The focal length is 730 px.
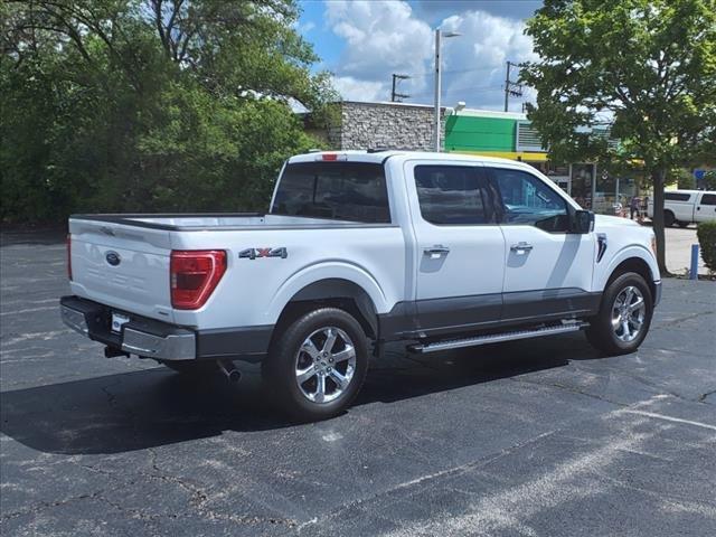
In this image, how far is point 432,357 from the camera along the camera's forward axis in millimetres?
7328

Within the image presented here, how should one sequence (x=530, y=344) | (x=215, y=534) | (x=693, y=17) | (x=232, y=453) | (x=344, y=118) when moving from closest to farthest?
(x=215, y=534)
(x=232, y=453)
(x=530, y=344)
(x=693, y=17)
(x=344, y=118)

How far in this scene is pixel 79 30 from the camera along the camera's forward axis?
24.0 meters

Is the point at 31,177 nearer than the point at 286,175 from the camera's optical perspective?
No

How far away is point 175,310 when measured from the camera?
4609 millimetres

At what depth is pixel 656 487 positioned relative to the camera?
13.4ft

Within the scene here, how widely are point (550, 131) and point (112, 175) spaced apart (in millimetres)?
14301

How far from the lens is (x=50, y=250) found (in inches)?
766

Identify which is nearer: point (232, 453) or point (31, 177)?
point (232, 453)

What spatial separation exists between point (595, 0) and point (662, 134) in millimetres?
2803

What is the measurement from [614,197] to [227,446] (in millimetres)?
36727

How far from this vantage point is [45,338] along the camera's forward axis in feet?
27.4

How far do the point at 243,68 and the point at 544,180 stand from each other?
17539 mm

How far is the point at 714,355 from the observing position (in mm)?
7367

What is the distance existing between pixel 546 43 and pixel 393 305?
10113 millimetres

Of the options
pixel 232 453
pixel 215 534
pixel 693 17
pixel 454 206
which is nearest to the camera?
pixel 215 534

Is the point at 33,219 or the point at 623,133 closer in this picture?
the point at 623,133

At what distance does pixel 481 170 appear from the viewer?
6.22 meters

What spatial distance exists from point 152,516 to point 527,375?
376 centimetres

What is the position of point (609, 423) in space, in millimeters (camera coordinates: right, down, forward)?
(1770, 1092, 5176)

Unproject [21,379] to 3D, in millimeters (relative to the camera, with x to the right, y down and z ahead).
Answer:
(-3003, 994, 6562)

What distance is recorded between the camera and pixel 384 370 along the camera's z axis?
6.77 m

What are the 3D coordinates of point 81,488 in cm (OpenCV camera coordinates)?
(-157, 125, 416)
